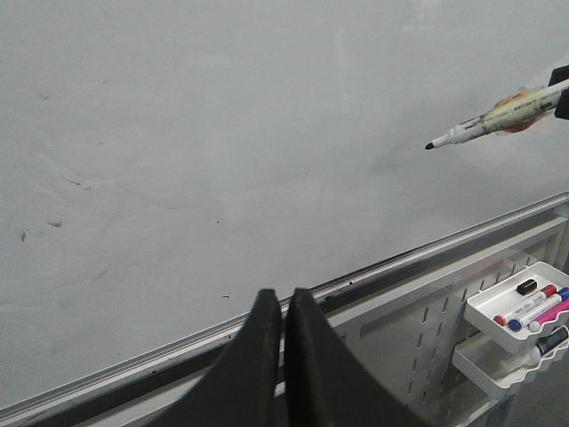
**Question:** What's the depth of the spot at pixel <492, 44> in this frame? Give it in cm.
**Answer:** 42.5cm

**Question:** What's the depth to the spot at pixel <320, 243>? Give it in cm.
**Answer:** 38.9cm

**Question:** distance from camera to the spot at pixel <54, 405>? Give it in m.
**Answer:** 0.294m

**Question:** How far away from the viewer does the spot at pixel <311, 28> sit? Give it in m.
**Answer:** 0.306m

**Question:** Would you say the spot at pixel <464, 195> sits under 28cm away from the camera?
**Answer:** no

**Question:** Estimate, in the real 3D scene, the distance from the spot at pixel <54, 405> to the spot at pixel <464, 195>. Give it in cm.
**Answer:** 43.2cm

